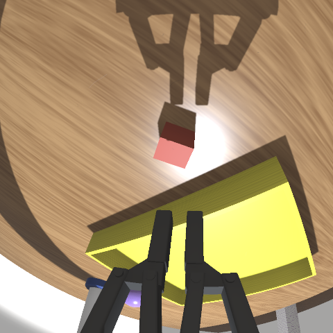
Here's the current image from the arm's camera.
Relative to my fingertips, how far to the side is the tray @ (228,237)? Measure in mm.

52 mm right.

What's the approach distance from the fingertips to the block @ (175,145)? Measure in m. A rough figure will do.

0.05 m or so.

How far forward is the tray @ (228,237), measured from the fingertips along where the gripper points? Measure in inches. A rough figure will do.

Estimated 3 in.

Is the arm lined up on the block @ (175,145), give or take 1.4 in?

Yep.

